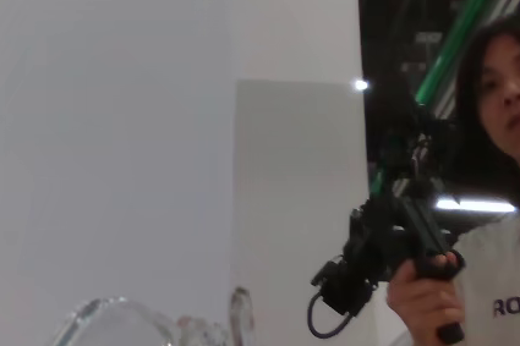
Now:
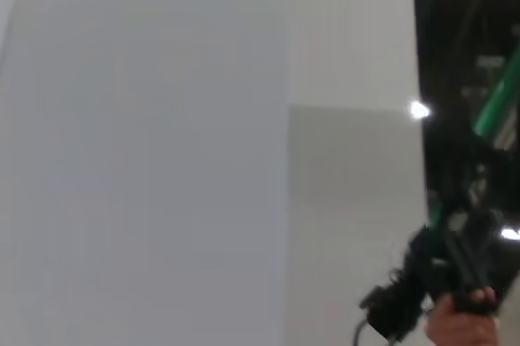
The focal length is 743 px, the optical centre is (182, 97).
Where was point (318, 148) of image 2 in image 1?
[263, 123]
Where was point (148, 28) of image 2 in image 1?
out of view
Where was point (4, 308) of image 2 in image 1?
out of view
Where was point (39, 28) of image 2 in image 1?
out of view
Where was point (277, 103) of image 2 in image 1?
[222, 74]
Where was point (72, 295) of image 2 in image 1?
[11, 274]
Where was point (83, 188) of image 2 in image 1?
[22, 164]
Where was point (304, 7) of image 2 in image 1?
out of view
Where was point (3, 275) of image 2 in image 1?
out of view
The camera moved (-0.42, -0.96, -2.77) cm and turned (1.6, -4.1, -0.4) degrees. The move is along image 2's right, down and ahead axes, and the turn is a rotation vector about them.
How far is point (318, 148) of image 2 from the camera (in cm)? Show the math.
In image 1: (263, 123)
Lens distortion: small
Corrected for the turn = (263, 123) rotated by (-1.6, 4.1, 0.4) degrees = (317, 145)
Disparity in y = 145 - 148 = -3 px, too small to triangulate
Estimated depth ≈ 197.3 cm
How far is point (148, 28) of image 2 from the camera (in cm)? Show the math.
In image 1: out of view, so can't triangulate
Estimated depth ≈ 103.0 cm
